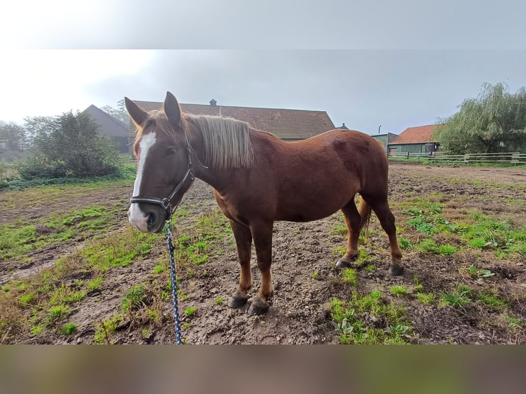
what depth is the chestnut horse at
Use m.
=> 1.51
Looking at this photo, what's the depth of pixel column 327, row 181? Use m.
=> 1.75
Pixel column 69, row 335 is how far from the camera? Use m.
=> 1.55
What's the as-the-crow-flies distance from pixel column 303, row 171 to the chestnut horse at column 257, row 182? Use m.
=> 0.40
is the camera less than 0.96 meters away from pixel column 310, row 180
=> No
